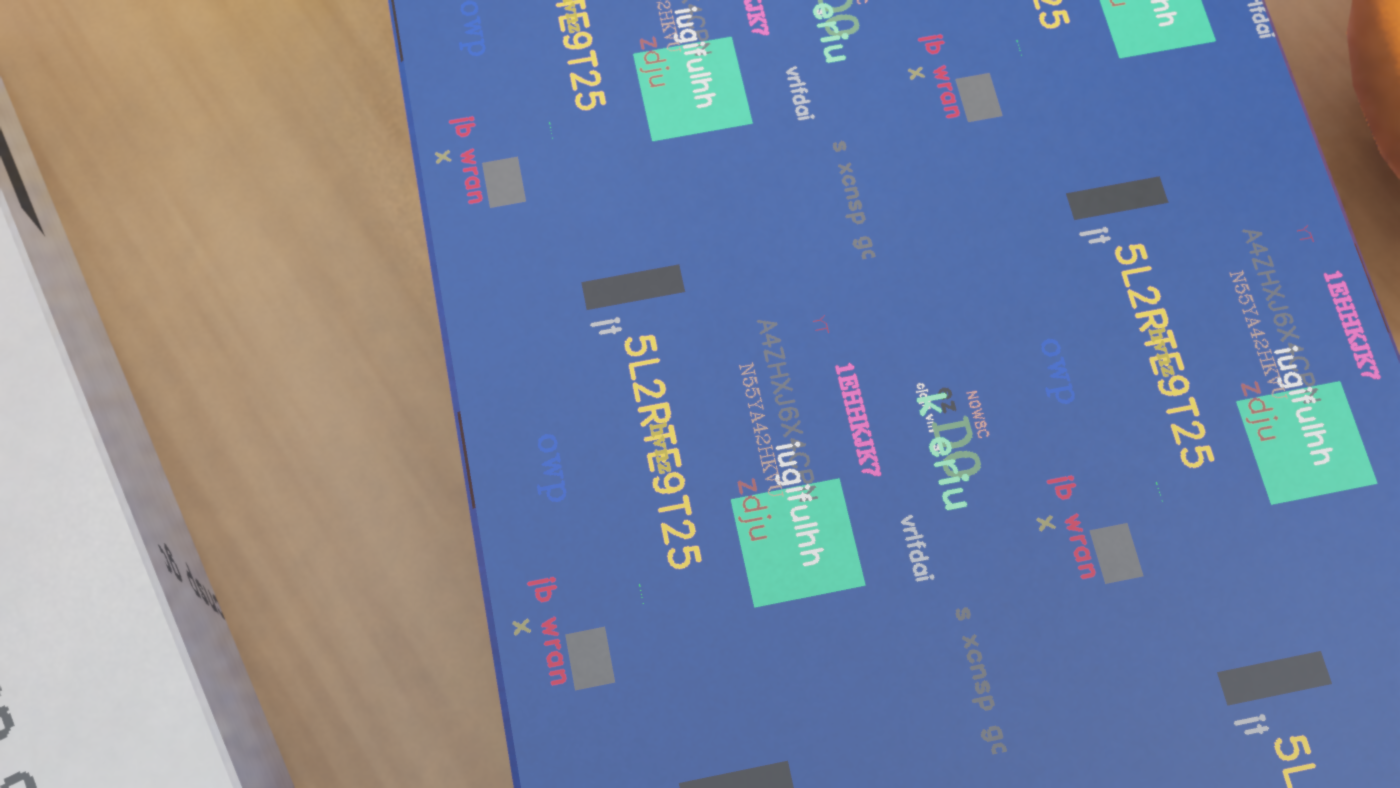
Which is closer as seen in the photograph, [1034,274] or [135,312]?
[1034,274]

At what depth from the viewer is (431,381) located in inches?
10.01

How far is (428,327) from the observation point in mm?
258

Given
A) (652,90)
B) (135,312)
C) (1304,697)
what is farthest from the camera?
(135,312)

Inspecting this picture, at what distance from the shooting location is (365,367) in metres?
0.255

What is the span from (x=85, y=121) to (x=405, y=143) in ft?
0.172

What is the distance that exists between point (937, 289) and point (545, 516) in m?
0.051

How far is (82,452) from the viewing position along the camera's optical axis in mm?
210

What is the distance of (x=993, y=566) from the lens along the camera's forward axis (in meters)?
0.176

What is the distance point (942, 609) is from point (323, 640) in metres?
0.104

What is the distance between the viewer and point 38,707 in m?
0.198

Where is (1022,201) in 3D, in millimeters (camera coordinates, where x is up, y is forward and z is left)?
(22, 192, -37)

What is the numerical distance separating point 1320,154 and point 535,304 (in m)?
0.093

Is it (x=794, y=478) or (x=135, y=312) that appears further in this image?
(x=135, y=312)

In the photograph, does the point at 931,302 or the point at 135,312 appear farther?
the point at 135,312

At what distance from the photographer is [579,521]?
178 millimetres

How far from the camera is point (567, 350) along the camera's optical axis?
0.185m

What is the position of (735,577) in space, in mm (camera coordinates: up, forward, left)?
(-19, 176, -4)

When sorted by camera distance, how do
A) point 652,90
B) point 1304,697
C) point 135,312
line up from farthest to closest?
1. point 135,312
2. point 652,90
3. point 1304,697

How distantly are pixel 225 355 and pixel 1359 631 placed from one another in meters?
0.166

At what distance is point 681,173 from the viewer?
0.193 metres

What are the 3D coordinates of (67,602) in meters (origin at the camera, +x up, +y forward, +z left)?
(-0.025, 0.203, 0.077)

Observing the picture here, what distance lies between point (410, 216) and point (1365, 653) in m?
0.157
